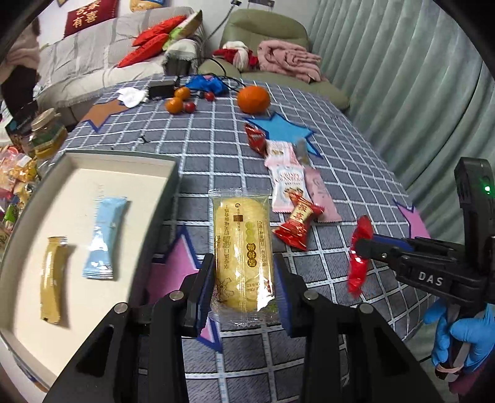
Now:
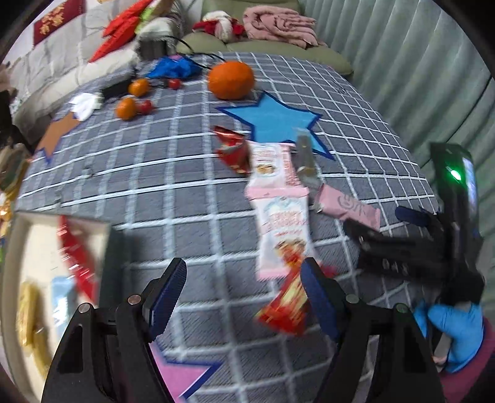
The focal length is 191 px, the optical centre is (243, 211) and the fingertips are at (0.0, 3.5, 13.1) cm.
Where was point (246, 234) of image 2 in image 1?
[264, 188]
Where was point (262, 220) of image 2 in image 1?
[275, 176]
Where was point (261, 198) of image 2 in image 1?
[275, 166]
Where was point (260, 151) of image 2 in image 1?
[273, 143]
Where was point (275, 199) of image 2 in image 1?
[284, 167]
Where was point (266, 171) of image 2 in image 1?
[278, 154]
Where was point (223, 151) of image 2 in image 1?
[252, 137]
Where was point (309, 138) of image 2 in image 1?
[305, 143]
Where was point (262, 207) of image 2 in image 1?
[275, 170]
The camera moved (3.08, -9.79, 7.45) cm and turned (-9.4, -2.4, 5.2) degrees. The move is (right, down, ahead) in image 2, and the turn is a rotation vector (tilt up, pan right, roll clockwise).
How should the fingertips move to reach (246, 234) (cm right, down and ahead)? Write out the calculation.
In image 1: (264, 188)
Lens distortion: small
Without the rotation = (264, 188) rotated by (9.4, 2.4, -5.2) degrees = (269, 153)
Parallax in y = 153 - 234 = -81 px
Pixels from centre = 153 - 211 = -58 px
Depth = (focal length · move down - pixels from centre · move ahead) / parallax = (191 · (-9.79) - (-58) · 7.45) / (-81) = (-1869.89 - (-432.1)) / (-81) = -1437.79 / (-81) = 17.8 cm
Right of the camera = (x - centre x) · depth / focal length = (246 - 243) · 17.8 / 191 = 0.3 cm
Down from the camera = (y - centre y) · depth / focal length = (234 - 211) · 17.8 / 191 = 2.1 cm
Offset = (right, down, depth) - fingertips = (0.3, 2.1, 17.8) - (0.0, 3.5, 13.1) = (0.3, -1.4, 4.7) cm
Between the fingers? no
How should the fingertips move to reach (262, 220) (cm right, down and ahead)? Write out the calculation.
In image 1: (275, 176)
Lens distortion: small
Without the rotation = (275, 176) rotated by (9.4, 2.4, -5.2) degrees = (280, 139)
Parallax in y = 139 - 220 = -81 px
Pixels from centre = 139 - 211 = -72 px
Depth = (focal length · move down - pixels from centre · move ahead) / parallax = (191 · (-9.79) - (-72) · 7.45) / (-81) = (-1869.89 - (-536.4)) / (-81) = -1333.49 / (-81) = 16.5 cm
Right of the camera = (x - centre x) · depth / focal length = (262 - 243) · 16.5 / 191 = 1.6 cm
Down from the camera = (y - centre y) · depth / focal length = (220 - 211) · 16.5 / 191 = 0.8 cm
Offset = (right, down, depth) - fingertips = (1.6, 0.8, 16.5) - (0.0, 3.5, 13.1) = (1.6, -2.7, 3.4) cm
Between the fingers? no
